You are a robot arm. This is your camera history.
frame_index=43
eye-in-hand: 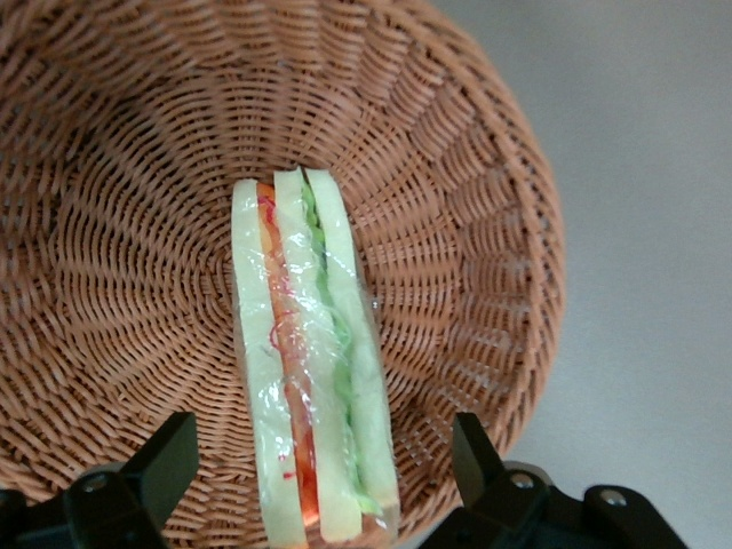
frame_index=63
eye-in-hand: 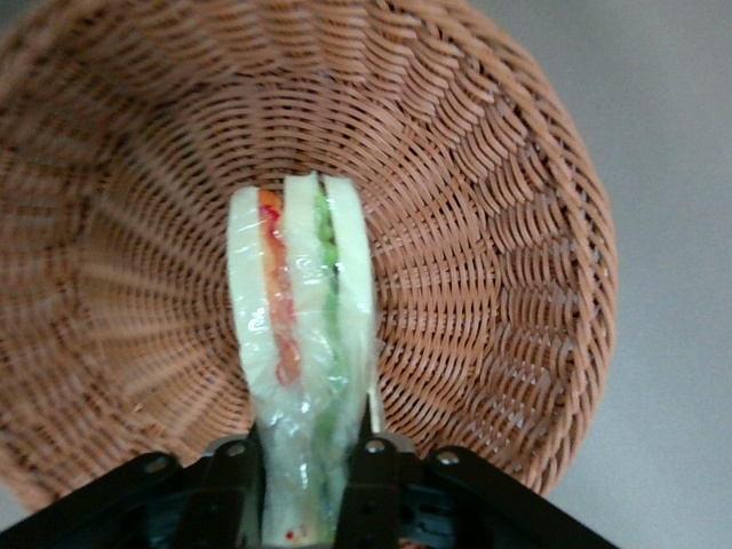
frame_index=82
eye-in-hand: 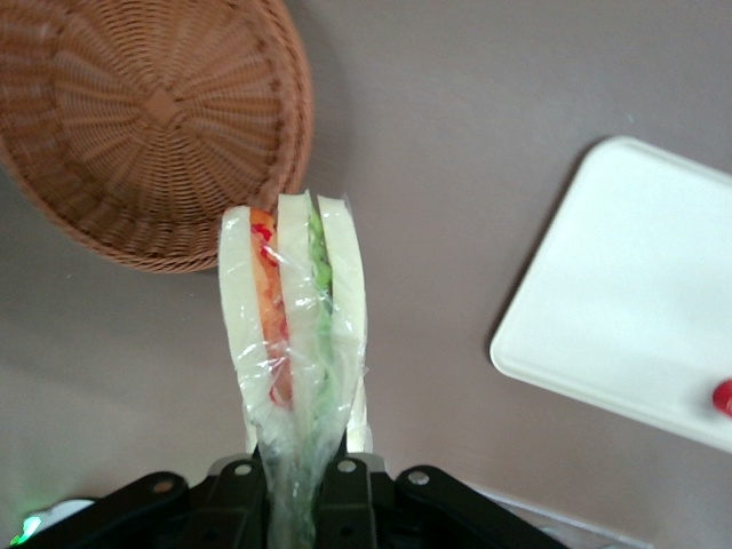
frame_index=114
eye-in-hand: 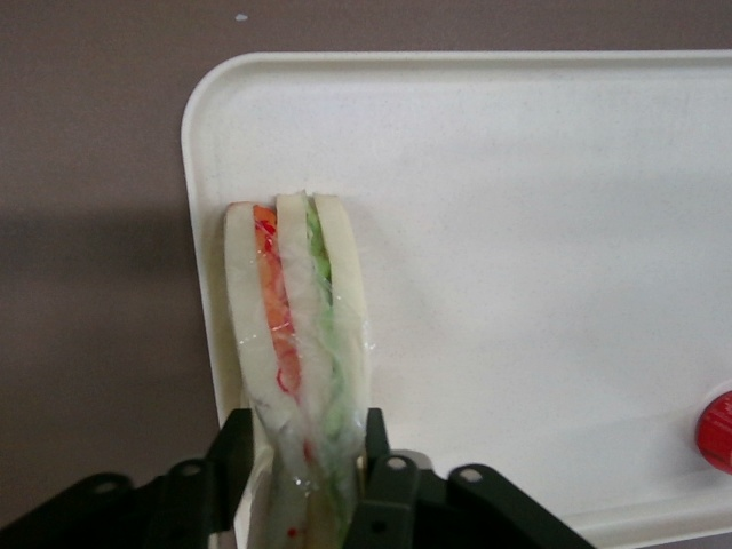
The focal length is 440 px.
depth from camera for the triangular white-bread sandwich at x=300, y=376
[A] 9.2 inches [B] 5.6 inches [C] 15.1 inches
[B] 5.6 inches

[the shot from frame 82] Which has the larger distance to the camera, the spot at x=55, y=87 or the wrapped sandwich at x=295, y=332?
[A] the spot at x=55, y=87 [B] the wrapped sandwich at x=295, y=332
[A] the spot at x=55, y=87

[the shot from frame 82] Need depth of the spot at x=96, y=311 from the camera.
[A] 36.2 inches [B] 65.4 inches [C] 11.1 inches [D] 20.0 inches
[D] 20.0 inches

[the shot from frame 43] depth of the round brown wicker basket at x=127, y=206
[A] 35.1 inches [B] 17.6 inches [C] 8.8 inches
[C] 8.8 inches

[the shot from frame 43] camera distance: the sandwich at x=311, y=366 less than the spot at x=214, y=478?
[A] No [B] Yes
[B] Yes

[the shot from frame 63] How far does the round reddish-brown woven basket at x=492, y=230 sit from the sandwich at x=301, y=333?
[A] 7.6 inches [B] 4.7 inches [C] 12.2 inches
[B] 4.7 inches

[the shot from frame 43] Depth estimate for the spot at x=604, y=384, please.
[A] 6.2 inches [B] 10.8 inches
[B] 10.8 inches

